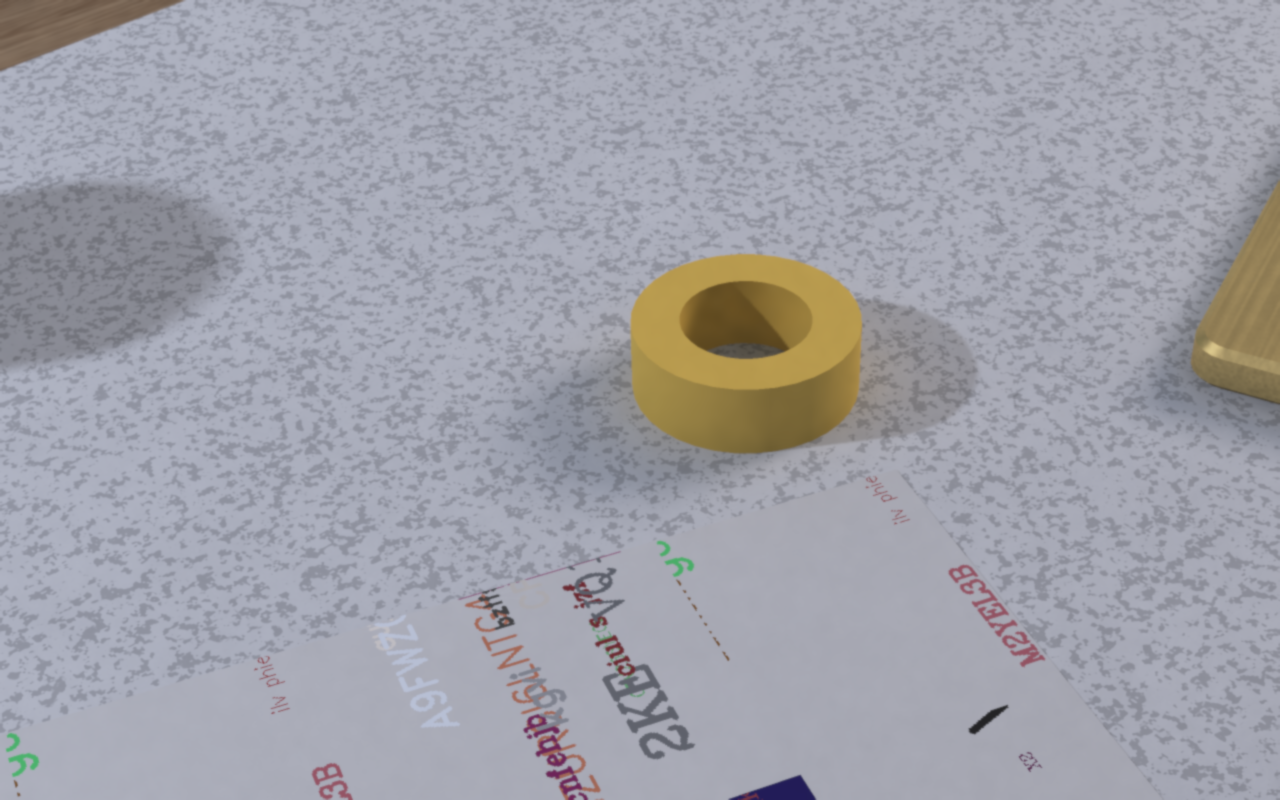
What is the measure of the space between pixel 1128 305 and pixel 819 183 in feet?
0.32

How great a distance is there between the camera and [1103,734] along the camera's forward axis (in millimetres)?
439

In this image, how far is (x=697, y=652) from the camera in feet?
1.51

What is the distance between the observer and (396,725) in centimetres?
44.6

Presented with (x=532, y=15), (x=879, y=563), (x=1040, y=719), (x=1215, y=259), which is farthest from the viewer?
(x=532, y=15)

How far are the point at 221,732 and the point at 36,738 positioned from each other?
3.8 centimetres

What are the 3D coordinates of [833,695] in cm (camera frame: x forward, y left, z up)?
(44.9, -4.0, -6.1)

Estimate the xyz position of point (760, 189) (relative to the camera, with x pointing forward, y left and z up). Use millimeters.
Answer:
(603, -33, 58)

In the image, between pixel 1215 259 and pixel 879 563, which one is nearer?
pixel 879 563

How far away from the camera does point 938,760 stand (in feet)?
1.43

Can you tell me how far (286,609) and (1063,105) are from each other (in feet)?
0.95

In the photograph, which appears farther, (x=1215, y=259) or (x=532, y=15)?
(x=532, y=15)

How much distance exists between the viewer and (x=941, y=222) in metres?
0.59

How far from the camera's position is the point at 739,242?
0.58 metres

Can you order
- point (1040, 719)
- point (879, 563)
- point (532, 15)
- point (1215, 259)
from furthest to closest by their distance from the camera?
point (532, 15) → point (1215, 259) → point (879, 563) → point (1040, 719)

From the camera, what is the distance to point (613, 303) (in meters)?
0.56

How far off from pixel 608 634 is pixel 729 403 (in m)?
0.07

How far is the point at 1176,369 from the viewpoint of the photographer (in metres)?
0.53

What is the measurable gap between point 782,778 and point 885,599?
0.06 m

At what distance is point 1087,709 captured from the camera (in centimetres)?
44.5

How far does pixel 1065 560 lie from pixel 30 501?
0.777 feet

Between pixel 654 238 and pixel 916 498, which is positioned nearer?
pixel 916 498

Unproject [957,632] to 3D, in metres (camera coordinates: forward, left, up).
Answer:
(0.463, -0.068, -0.049)
